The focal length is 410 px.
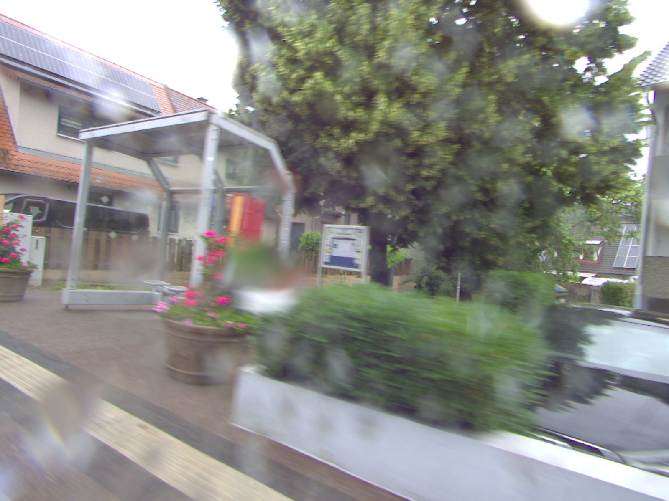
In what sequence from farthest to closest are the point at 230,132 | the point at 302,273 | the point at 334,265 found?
the point at 302,273
the point at 334,265
the point at 230,132

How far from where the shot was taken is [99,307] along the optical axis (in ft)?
22.2

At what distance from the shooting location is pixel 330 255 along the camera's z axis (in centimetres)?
785

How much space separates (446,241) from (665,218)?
9.16 meters

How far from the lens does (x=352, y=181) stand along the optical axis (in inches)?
257

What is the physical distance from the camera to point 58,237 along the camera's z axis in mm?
9674

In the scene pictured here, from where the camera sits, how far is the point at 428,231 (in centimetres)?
760

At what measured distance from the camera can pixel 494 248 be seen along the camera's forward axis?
8.92 metres

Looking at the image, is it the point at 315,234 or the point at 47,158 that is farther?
the point at 315,234

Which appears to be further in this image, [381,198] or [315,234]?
[315,234]

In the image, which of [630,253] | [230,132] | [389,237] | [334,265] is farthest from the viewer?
[630,253]

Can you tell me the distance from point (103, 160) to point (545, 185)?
14.2 m

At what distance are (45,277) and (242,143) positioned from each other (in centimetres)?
680

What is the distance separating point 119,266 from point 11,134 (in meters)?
5.78

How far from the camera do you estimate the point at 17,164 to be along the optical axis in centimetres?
1228

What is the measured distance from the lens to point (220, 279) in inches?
140

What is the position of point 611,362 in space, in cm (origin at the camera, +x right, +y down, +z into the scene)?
(349, 136, 506)

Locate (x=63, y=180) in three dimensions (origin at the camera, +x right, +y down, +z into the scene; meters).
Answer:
(-8.36, -2.09, 13.12)

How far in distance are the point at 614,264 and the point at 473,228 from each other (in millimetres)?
46014

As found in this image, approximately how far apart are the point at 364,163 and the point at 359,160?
0.30ft

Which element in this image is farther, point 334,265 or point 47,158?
point 47,158

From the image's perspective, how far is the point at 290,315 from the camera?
345 inches

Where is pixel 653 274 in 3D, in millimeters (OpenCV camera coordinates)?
(9108, 664, 11442)
